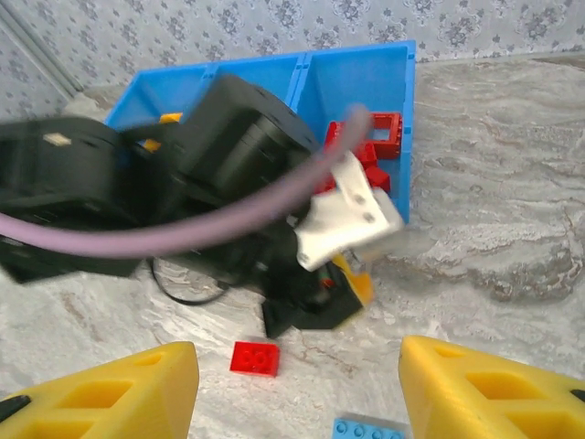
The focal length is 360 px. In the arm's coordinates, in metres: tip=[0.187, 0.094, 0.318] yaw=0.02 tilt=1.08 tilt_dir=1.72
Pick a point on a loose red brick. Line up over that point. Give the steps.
Loose red brick: at (256, 358)
Going straight down, the gripper lands: below the picture
Offset right in the picture: about -0.115 m
Offset up in the picture: about 0.079 m
Picture right, in the arm's axes = (cos(yaw), sin(yaw)) = (cos(0.02), sin(0.02)) = (1.000, 0.020)
Picture up, in the arm's axes = (-sin(yaw), cos(yaw)) = (-0.020, 1.000)
Move = offset right * picture right + offset up * picture up = -0.115 * (1.000, 0.020) + 0.079 * (-0.020, 1.000) = (-0.117, 0.077) m
Goal = tip + move = (0.187, 0.094) + (-0.117, 0.077) = (0.070, 0.171) m
Length of the move = sqrt((-0.117)^2 + 0.077^2) = 0.140 m
Lined up already (within 0.02 m)? 0.140 >= 0.02, so no
